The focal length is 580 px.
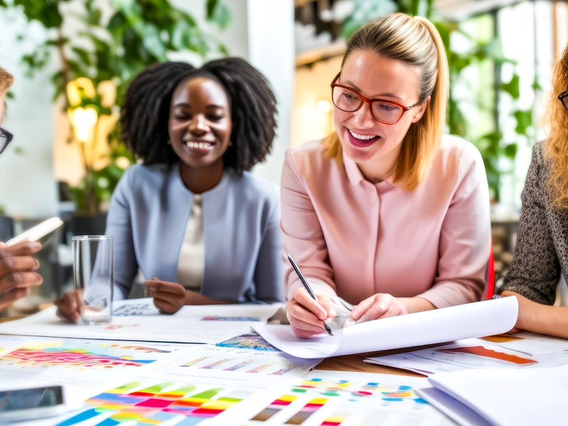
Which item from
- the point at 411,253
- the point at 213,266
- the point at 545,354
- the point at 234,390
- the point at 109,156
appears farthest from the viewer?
the point at 109,156

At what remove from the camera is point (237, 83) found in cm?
196

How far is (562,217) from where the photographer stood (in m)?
1.30

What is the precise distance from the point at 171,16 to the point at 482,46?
174 cm

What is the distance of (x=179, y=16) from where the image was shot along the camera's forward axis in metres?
2.85

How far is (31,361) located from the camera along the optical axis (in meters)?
0.97

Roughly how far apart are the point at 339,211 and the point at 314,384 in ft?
2.51

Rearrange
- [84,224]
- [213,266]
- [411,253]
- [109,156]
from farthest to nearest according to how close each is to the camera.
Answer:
1. [109,156]
2. [84,224]
3. [213,266]
4. [411,253]

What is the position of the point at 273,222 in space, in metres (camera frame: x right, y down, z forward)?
(-0.03, 0.03, 1.84)

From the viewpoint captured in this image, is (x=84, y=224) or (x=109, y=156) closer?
(x=84, y=224)

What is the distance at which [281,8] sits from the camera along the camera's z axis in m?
2.83

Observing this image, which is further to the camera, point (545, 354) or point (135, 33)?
point (135, 33)

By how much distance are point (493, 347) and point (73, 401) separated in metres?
0.69

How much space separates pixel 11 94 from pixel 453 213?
2148 millimetres

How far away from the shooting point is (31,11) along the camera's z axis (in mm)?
2761

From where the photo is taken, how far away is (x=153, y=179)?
6.26 feet

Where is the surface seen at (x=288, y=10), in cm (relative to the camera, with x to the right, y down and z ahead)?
(2, -99, 284)

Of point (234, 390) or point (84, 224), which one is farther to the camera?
point (84, 224)

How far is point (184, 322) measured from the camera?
1334 mm

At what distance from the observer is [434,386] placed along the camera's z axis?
75 cm

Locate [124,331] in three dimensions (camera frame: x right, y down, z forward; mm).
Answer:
(-330, 246, 1230)

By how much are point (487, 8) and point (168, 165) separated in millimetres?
4761

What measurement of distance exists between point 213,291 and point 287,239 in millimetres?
340
